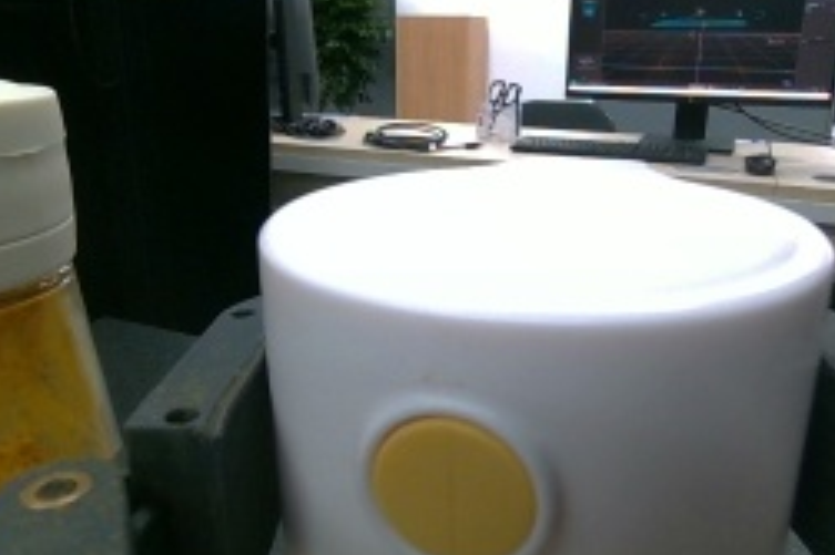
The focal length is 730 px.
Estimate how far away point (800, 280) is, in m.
0.064
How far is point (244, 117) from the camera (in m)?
1.422
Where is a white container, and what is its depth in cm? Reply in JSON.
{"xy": [547, 317], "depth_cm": 5.5}
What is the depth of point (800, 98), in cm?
160.3
